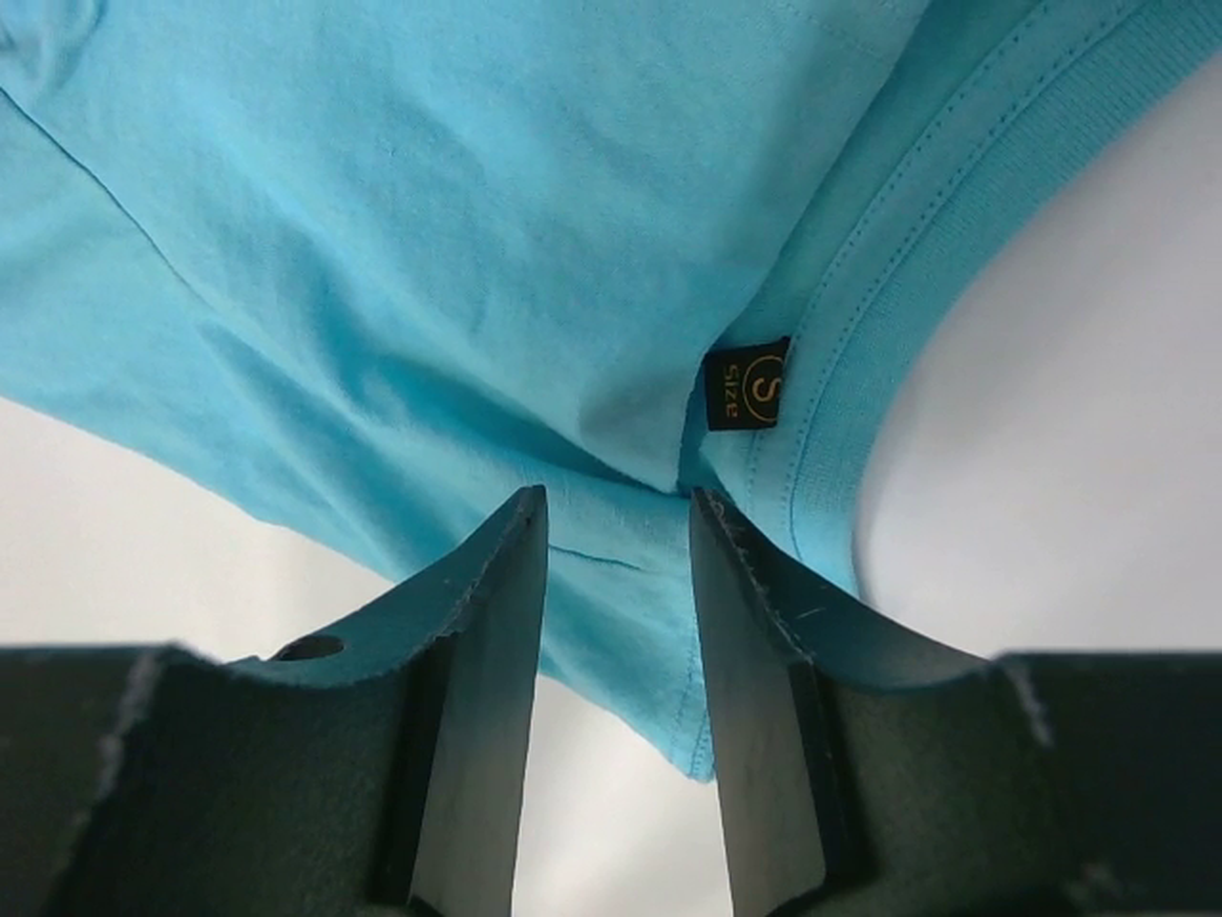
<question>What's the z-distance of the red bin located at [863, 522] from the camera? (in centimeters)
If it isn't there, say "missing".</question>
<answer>missing</answer>
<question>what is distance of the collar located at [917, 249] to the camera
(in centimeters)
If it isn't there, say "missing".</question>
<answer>The depth is 13 centimeters.</answer>
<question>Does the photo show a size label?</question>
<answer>Yes.</answer>
